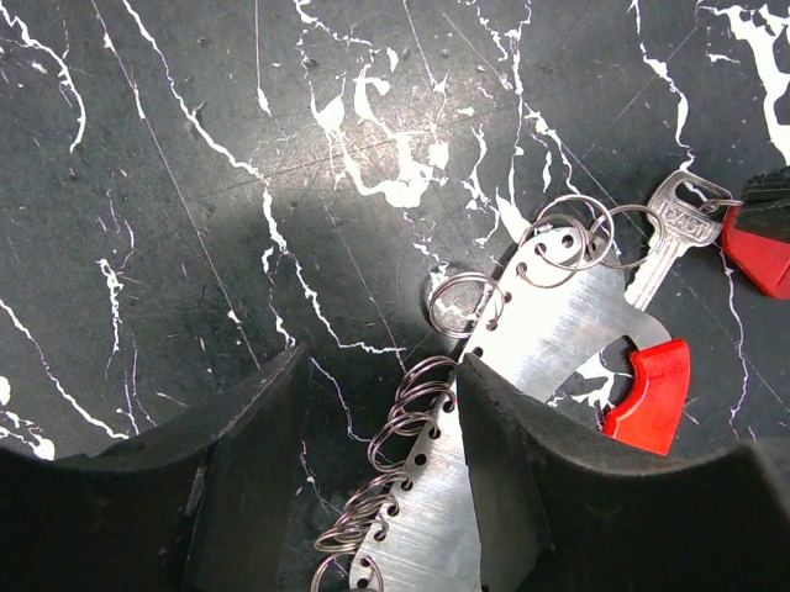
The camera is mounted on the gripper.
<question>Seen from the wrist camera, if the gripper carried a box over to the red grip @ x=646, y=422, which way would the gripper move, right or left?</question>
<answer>right</answer>
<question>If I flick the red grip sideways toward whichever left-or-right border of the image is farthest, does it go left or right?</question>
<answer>left</answer>
